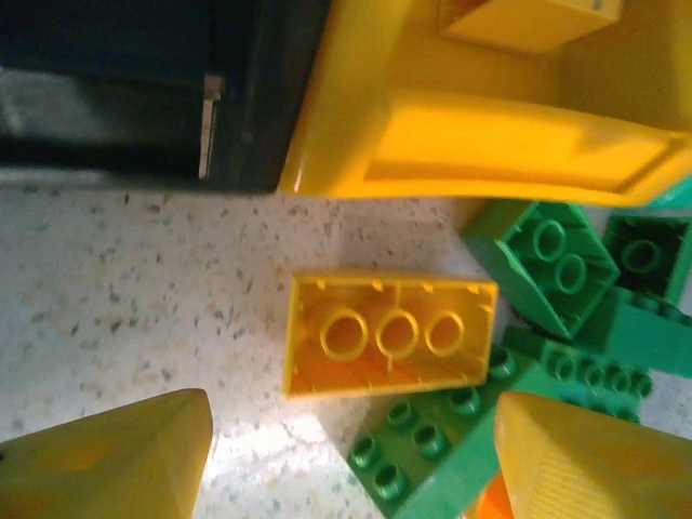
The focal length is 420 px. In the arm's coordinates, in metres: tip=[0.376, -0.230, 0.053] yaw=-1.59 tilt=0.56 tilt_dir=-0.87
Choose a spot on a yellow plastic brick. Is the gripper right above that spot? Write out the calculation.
Yellow plastic brick: pixel (389, 346)
Going straight down, the gripper lands at: (322, 383)
Gap right in the picture ≈ 0.022 m
Gap up in the picture ≈ 0.007 m
Picture right, in the arm's axes = (cos(yaw), sin(yaw)) = (cos(-1.59), sin(-1.59)) = (-0.019, -1.000)
Picture up, in the arm's axes = (-sin(yaw), cos(yaw)) = (1.000, -0.019)
Move = gap right × picture right + gap up × picture up = 0.022 × (-0.019, -1.000) + 0.007 × (1.000, -0.019) = (0.007, -0.022) m
Target = tip + move = (0.376, -0.230) + (0.007, -0.022) = (0.383, -0.252) m
Distance to move = √(0.007² + (-0.022)²) = 0.023 m
Lined up (within 0.02 m)? 0.023 ≥ 0.02, so no
